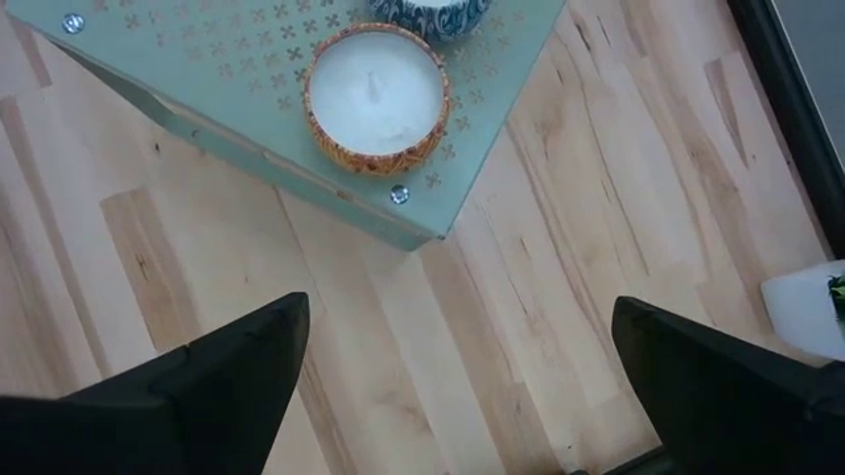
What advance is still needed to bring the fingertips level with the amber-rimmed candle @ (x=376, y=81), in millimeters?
95 millimeters
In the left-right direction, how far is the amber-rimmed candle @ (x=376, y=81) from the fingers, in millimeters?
left 30 millimeters
